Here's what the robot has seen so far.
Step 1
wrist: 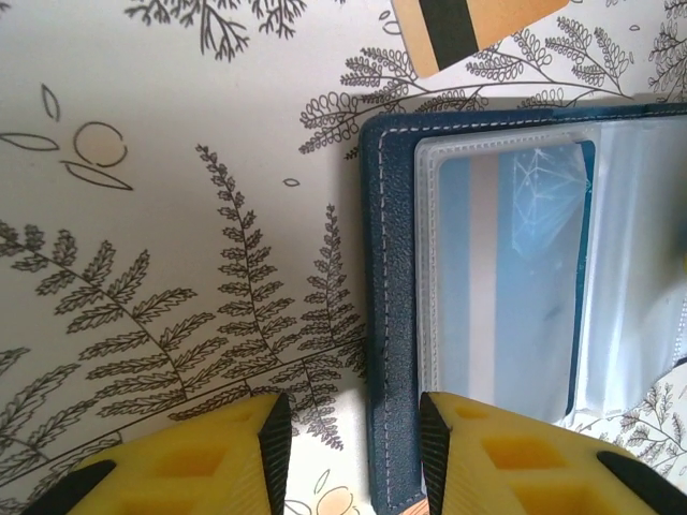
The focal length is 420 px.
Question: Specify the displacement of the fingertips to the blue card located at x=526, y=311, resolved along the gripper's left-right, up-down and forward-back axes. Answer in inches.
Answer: 1.9 inches right, 0.3 inches up, 1.1 inches forward

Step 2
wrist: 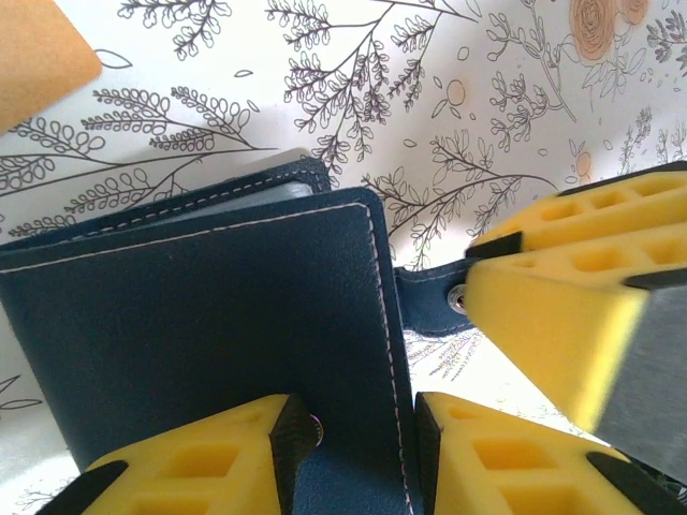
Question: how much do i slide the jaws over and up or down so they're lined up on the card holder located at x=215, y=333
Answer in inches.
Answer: 1.2 inches left, 0.7 inches up

